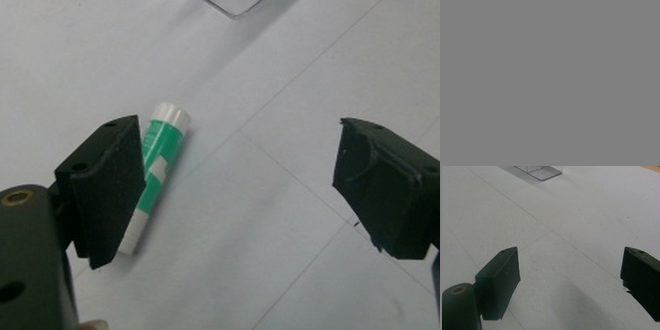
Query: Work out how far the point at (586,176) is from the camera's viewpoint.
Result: 28.6 centimeters
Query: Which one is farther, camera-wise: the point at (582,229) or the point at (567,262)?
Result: The point at (582,229)
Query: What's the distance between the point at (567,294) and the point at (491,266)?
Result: 8.2 centimeters
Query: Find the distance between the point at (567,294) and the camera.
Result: 13.5 centimeters
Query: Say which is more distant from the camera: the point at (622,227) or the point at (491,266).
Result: The point at (622,227)
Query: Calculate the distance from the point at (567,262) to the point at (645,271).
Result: 8.9 centimeters
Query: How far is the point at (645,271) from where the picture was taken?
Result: 7.4 centimeters
